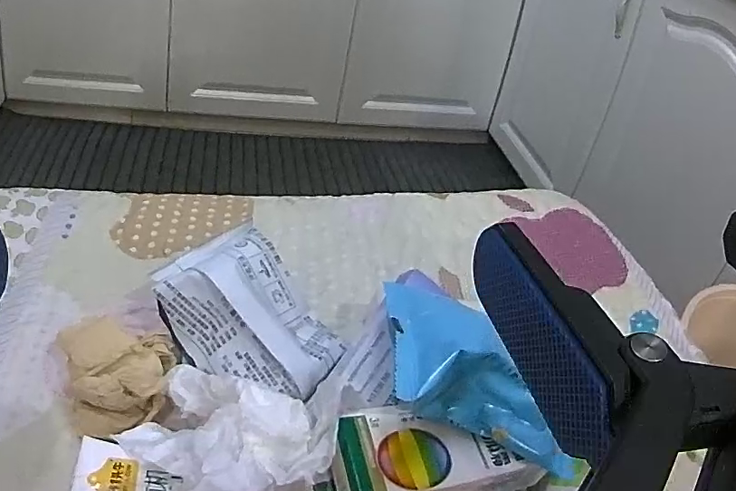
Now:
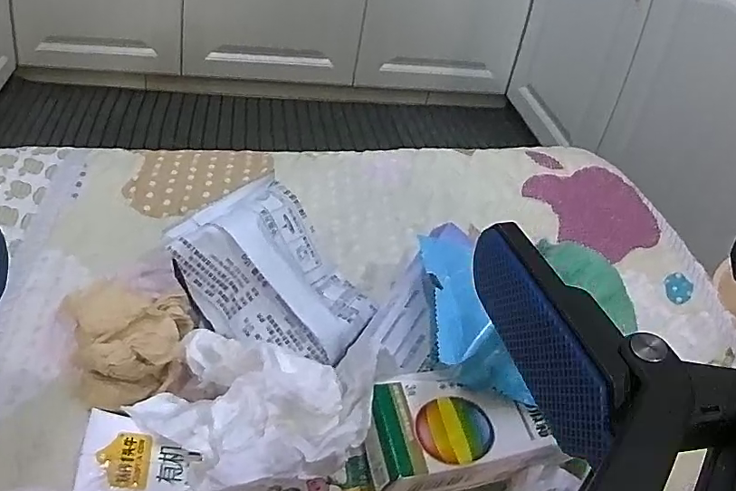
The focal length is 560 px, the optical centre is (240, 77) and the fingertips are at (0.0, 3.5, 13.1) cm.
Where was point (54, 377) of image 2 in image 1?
[48, 405]
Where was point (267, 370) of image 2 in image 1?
[243, 403]
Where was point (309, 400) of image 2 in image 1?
[281, 430]
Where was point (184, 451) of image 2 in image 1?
[167, 475]
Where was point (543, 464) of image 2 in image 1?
[497, 490]
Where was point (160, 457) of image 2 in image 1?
[146, 480]
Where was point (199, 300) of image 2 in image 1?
[182, 338]
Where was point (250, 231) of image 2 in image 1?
[229, 275]
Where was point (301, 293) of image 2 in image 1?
[275, 333]
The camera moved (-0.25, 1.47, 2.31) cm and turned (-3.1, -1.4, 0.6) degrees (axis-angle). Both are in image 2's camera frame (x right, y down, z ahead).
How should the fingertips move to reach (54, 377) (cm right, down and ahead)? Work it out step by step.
Match in image 1: (48, 405)
Lens distortion: too large to triangulate
Estimated depth ≈ 25.0 cm
Right of the camera ≈ -9.7 cm
Down from the camera ≈ 15.7 cm
From the fingertips = (right, down, depth) - fingertips = (-9.7, 15.7, 25.0) - (0.0, 3.5, 13.1) = (-9.7, 12.2, 11.9) cm
Between the fingers? no
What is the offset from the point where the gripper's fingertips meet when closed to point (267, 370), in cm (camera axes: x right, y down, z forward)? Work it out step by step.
Match in image 1: (243, 403)
Lens distortion: too large to triangulate
Estimated depth ≈ 19.0 cm
Right of the camera ≈ 1.0 cm
Down from the camera ≈ 11.1 cm
From the fingertips = (right, down, depth) - fingertips = (1.0, 11.1, 19.0) - (0.0, 3.5, 13.1) = (1.0, 7.6, 5.9) cm
Between the fingers? no
